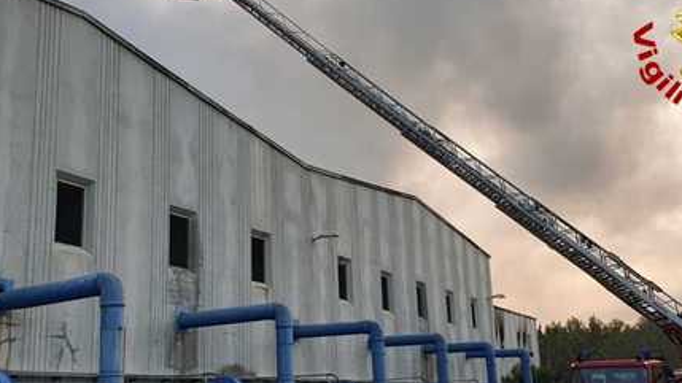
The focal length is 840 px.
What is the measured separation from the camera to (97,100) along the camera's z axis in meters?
19.9

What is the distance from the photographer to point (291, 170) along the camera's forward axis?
28685 mm

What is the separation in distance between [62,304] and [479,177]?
1900cm

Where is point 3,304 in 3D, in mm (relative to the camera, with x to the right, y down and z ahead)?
(-6479, 2171, 16063)

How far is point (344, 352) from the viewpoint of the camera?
98.3ft

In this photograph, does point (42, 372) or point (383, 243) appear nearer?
point (42, 372)

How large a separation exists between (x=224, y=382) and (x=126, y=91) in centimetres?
762

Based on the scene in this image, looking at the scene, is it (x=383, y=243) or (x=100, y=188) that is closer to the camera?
(x=100, y=188)

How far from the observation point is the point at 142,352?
784 inches

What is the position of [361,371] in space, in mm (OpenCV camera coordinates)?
(758, 6612, 31046)

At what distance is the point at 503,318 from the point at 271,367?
28.2 m

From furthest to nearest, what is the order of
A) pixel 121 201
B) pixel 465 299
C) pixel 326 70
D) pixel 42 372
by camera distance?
pixel 465 299 > pixel 326 70 > pixel 121 201 > pixel 42 372

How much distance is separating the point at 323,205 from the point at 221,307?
8.11m

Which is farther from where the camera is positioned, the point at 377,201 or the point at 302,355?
the point at 377,201

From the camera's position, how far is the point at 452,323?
135 feet

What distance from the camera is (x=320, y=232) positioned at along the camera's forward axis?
30.0 m

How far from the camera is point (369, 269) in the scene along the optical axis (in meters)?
33.5

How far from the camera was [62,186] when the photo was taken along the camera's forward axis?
62.1ft

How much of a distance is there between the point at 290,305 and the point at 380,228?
8.76 meters

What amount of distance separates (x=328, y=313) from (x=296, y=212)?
153 inches

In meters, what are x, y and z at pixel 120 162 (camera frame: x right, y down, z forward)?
(-5.34, -0.69, 20.24)

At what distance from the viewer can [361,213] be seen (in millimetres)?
33625

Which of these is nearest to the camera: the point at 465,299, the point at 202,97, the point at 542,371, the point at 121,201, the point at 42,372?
the point at 42,372
